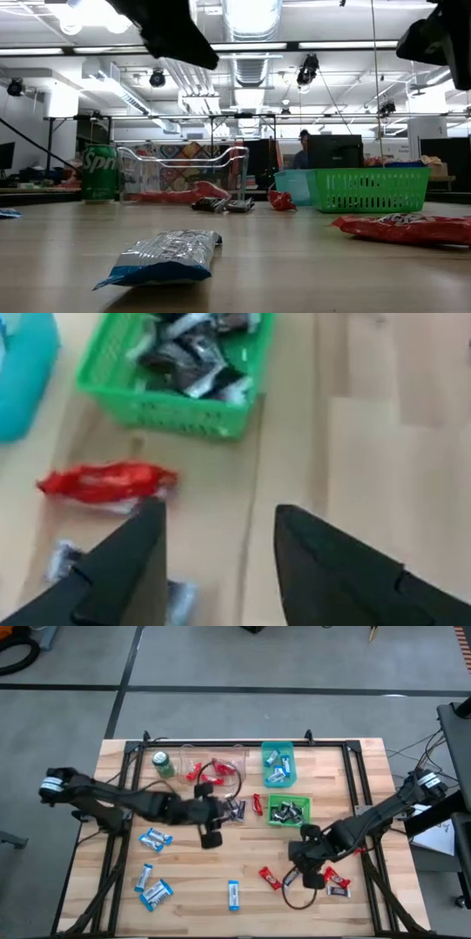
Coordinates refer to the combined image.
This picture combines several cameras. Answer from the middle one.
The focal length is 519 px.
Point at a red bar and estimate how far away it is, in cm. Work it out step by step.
Position in the image: (107, 481)
Edge pixels: (39, 489), (176, 479)
Apparent span = √((176 - 39)² + (489 - 479)²) = 137 px
True span ≈ 8.5 cm
Distance from the camera = focal length × true span / apparent span = 519 × 8.5 / 137 = 32.2 cm
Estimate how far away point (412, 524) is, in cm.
29.5
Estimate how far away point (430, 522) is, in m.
0.294
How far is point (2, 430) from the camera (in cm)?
36.2
